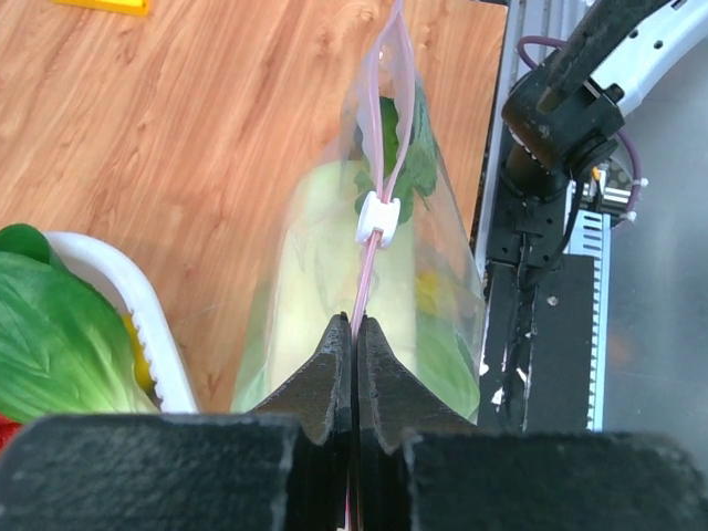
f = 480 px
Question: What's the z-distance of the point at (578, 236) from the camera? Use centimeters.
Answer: I'd say 47.0cm.

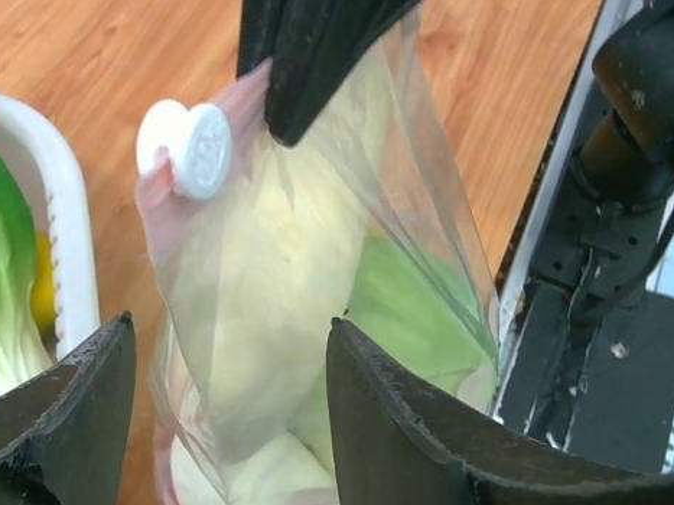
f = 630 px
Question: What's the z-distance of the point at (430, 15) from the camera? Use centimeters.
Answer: I'd say 55.1cm.

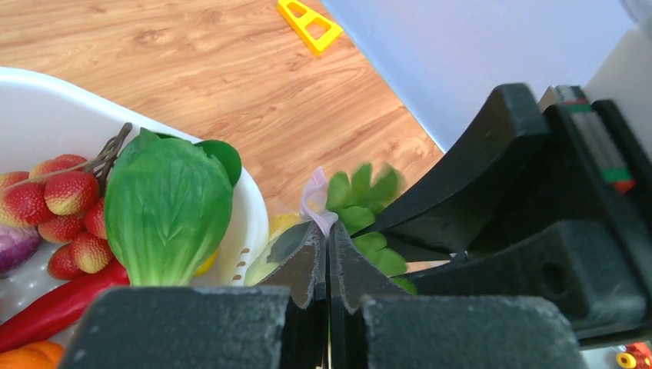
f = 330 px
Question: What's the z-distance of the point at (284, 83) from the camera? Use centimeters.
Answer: I'd say 56.6cm.

